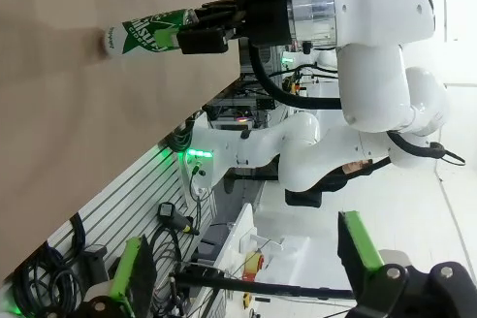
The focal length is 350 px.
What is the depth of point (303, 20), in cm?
38.2
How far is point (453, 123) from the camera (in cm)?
380.8
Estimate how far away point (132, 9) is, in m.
0.552
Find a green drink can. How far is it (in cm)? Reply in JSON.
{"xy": [152, 33], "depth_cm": 44.3}
